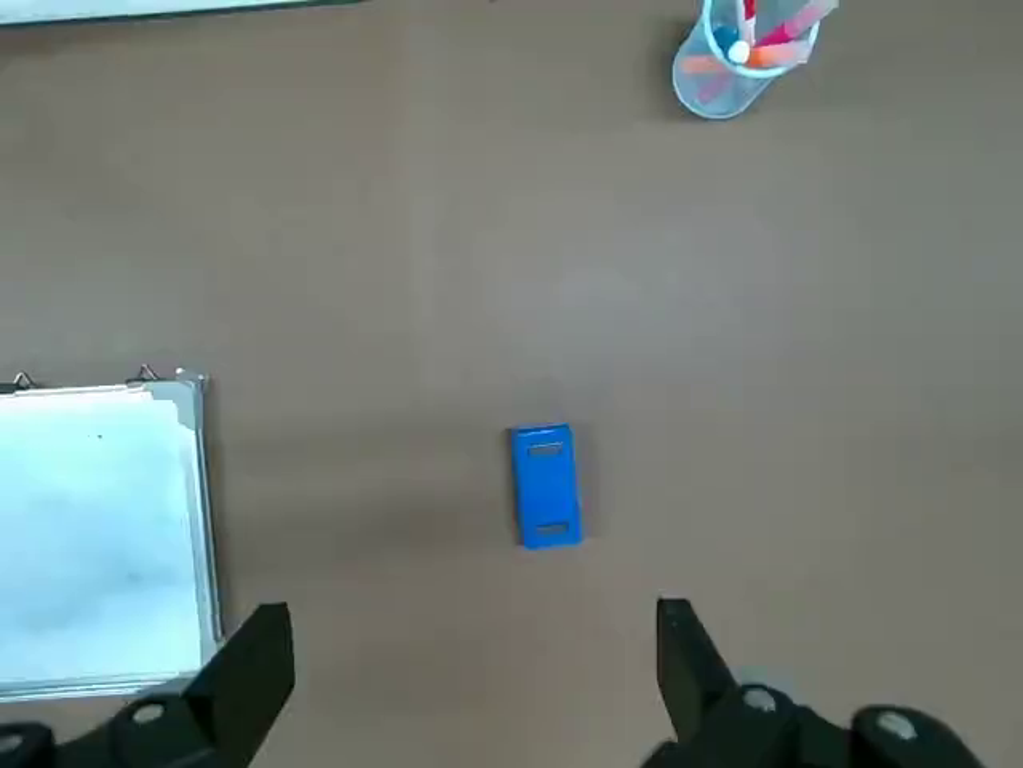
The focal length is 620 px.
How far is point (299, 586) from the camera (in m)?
0.590
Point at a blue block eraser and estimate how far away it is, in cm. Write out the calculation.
Pixel: (541, 448)
Edge pixels: (539, 426), (552, 546)
Apparent span = sqrt((552 - 539)**2 + (546 - 426)**2) = 121 px
Real span ~ 10.7 cm
Distance from the camera = focal length * real span / apparent span = 620 * 10.7 / 121 = 54.8 cm
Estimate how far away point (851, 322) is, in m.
0.572
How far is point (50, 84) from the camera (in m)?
0.563
